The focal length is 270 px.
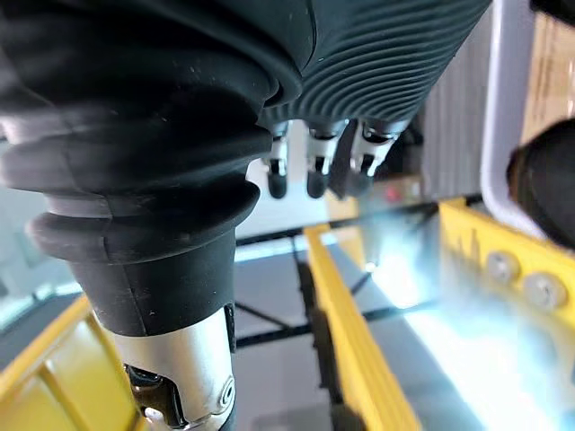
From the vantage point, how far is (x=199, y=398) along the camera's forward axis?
2.98 inches

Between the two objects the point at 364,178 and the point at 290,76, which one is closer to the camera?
the point at 290,76

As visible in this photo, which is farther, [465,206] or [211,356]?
[465,206]

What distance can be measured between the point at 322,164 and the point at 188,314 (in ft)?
0.446

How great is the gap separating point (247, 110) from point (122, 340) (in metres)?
0.064

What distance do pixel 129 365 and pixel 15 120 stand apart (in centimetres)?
6.1

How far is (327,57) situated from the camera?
0.079m

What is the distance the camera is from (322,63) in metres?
0.080

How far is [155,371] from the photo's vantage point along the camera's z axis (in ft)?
0.229

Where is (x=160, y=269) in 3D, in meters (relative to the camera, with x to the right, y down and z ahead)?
(-0.027, 0.009, 0.060)

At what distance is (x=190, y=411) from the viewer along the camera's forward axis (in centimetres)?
7.5

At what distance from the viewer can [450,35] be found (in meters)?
0.077

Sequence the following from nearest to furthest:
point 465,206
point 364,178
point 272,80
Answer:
point 272,80
point 364,178
point 465,206

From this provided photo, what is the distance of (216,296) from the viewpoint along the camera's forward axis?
0.075 m

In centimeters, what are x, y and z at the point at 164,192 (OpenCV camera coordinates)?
(-2.3, -0.7, 5.4)

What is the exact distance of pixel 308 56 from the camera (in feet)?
0.230

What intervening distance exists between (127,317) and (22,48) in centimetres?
5.2

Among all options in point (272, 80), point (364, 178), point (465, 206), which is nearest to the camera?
point (272, 80)

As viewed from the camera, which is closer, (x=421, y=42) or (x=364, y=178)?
(x=421, y=42)

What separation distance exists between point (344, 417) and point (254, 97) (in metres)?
0.506

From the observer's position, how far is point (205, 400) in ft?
0.251

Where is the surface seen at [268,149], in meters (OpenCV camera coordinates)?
(-0.003, -0.021, 0.073)

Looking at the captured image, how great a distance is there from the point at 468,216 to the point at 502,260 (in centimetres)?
15.8
